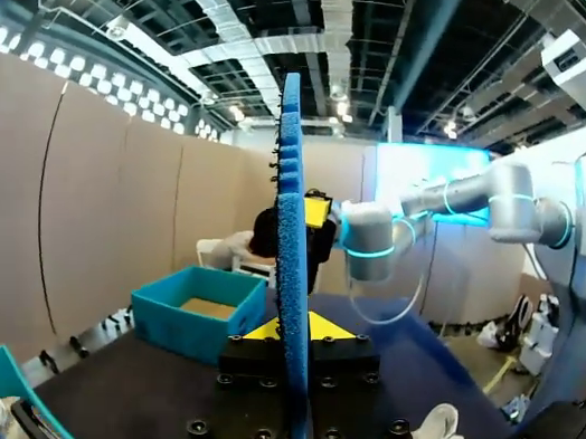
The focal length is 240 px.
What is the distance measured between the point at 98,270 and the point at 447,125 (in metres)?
8.099

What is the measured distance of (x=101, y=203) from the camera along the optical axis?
1.398 metres

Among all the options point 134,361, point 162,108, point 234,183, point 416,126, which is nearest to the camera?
point 134,361

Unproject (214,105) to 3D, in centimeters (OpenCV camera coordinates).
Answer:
(-246.5, -354.5, 646.3)

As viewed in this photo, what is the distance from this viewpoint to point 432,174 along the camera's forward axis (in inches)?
66.93

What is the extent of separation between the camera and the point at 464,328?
1.906 metres

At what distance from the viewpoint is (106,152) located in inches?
53.90

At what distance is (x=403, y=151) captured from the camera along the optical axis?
1817mm

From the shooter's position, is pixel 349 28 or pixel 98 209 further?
pixel 349 28

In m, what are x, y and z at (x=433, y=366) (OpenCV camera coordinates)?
(0.391, 0.413, 0.480)

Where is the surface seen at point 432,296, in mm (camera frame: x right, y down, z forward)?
(1426, 790, 2033)

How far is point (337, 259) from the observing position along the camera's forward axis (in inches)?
93.92

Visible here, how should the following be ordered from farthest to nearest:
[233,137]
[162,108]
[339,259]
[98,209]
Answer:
[233,137] > [162,108] > [339,259] > [98,209]

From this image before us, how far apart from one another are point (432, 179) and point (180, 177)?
2456 mm

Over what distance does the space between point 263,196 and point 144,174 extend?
1.367 m

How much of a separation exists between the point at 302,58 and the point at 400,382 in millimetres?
5817

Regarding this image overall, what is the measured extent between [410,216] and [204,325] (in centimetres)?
64.0

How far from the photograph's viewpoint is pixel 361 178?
2371mm

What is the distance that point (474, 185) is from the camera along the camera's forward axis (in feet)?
1.436

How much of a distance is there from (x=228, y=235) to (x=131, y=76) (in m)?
4.764

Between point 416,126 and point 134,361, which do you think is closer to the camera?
point 134,361

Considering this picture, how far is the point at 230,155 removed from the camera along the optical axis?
2790mm

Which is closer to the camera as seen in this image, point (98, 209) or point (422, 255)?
point (98, 209)
